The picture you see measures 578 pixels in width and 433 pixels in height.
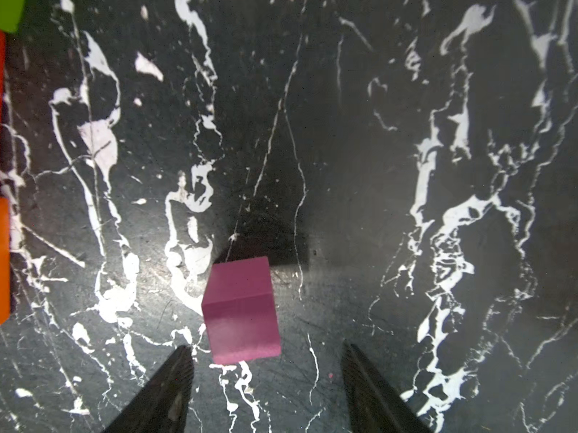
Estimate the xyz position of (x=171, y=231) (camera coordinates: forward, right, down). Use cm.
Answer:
(11.1, -5.6, 0.7)

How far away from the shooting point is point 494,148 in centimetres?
12.4

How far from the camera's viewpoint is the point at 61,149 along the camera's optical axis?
0.09m

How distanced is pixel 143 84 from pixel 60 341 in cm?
13.0

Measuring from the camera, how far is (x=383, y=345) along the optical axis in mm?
151

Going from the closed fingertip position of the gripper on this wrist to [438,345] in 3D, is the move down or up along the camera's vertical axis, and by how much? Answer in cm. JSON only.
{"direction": "down", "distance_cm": 2.3}

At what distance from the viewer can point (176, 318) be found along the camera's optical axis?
125mm

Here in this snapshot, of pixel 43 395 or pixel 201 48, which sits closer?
pixel 201 48

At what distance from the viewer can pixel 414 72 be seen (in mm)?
108

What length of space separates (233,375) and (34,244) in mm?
120

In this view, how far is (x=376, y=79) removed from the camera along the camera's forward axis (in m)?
0.11

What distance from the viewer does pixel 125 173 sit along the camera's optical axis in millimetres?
101

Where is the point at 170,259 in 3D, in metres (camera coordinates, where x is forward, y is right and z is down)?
(0.115, -0.059, 0.020)

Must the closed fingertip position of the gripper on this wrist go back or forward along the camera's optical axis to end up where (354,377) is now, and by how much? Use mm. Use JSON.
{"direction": "back", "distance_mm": 17}

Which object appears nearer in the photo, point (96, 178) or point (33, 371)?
point (96, 178)

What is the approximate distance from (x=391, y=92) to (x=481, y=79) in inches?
1.61

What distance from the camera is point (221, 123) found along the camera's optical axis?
10.1 centimetres

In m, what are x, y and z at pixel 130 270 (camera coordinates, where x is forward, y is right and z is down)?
(0.113, -0.079, 0.025)

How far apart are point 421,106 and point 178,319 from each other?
0.15 meters

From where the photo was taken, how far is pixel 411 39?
104 mm

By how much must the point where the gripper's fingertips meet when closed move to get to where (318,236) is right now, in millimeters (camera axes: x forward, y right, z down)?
(30, 17, -43)

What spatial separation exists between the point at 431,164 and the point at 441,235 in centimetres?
3.7

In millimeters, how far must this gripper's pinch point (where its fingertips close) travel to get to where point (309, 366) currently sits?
65

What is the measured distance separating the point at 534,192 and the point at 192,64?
17.5cm

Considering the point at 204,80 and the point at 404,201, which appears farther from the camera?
the point at 404,201
